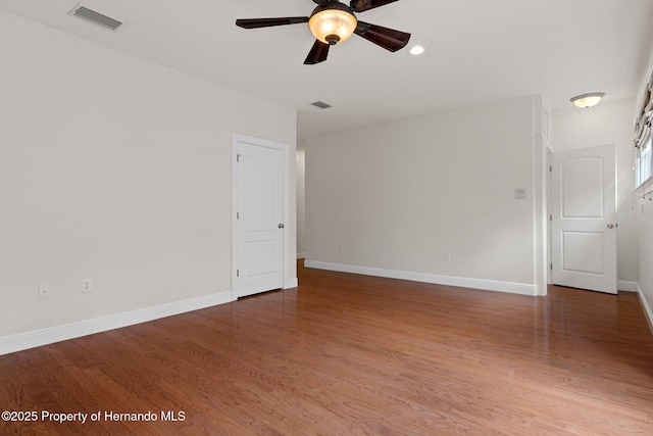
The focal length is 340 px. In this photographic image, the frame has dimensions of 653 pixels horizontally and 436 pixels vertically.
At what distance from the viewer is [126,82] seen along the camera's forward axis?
3.46 meters

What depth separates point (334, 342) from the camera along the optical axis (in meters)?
3.01

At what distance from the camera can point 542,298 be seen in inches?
178

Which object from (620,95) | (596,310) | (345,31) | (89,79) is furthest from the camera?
(620,95)

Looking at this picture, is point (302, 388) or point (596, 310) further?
point (596, 310)

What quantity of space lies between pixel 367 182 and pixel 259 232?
99.3 inches

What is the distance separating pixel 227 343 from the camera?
298cm

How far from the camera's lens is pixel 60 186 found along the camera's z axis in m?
3.03

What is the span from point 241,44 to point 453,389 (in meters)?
3.38

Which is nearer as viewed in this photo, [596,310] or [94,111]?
[94,111]

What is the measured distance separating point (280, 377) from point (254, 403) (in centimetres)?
34

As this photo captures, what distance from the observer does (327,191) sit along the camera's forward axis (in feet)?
23.2

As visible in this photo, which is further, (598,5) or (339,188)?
(339,188)

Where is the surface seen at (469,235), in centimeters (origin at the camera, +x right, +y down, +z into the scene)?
(218, 26, 521)

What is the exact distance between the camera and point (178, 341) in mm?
3029

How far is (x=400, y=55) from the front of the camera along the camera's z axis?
11.4ft

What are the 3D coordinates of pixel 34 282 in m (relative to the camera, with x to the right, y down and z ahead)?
(-2.46, 0.54, 2.89)

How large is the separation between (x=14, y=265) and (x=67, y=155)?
3.33 ft

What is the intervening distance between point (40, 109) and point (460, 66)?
13.4ft

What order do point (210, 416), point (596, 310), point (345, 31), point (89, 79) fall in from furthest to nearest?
point (596, 310)
point (89, 79)
point (345, 31)
point (210, 416)

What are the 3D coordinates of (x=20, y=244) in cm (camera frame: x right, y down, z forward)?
(-252, 22, 282)

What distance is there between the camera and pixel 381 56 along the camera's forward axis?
3.49 meters

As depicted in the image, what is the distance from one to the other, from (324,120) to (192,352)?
4.39m
